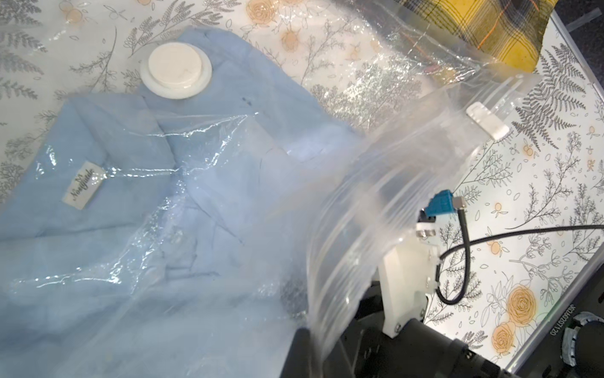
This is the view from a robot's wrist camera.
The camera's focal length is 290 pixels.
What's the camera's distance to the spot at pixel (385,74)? About 29.5 cm
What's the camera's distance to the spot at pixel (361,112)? About 28.7 cm
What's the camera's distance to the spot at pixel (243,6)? About 27.0 cm
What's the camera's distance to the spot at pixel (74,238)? About 23.1 cm
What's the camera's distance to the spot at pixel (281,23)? About 27.7 cm
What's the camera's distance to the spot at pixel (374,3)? About 28.4 cm
